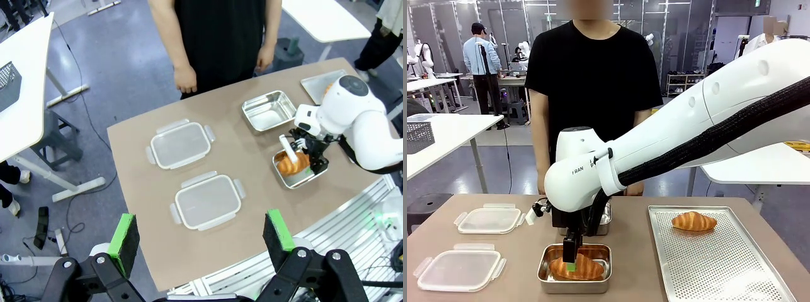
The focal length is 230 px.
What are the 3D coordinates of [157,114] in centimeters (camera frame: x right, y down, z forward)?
(-16.3, -14.5, 82.1)

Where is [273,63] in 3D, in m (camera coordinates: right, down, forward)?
(0.565, -0.714, 1.632)

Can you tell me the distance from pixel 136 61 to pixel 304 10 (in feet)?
5.271

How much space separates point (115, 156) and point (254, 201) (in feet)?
1.617

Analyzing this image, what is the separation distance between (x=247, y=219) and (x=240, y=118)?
36.1cm

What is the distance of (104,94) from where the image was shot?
1.948 metres

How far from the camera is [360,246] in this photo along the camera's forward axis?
74.6cm

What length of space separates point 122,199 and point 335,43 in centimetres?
293.0

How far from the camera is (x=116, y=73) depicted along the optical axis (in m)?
2.036

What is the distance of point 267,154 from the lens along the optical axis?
0.759 m

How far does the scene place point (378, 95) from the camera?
199.5cm

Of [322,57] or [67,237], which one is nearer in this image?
[322,57]

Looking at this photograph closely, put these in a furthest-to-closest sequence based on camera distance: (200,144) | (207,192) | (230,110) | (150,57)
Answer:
(150,57) > (230,110) > (200,144) > (207,192)

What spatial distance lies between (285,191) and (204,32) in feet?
1.946

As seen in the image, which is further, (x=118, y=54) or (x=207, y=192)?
(x=118, y=54)

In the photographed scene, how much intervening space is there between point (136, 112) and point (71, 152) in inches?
25.21

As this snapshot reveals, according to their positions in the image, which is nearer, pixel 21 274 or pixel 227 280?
pixel 227 280

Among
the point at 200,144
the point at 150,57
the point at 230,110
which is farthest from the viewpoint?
the point at 150,57

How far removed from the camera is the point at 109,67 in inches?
81.46

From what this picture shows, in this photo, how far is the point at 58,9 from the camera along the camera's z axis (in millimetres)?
2569

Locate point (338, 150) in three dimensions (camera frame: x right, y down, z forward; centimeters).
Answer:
(52.4, -1.7, 76.6)

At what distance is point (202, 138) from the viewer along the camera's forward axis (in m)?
0.777

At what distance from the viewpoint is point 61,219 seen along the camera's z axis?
1.527 meters
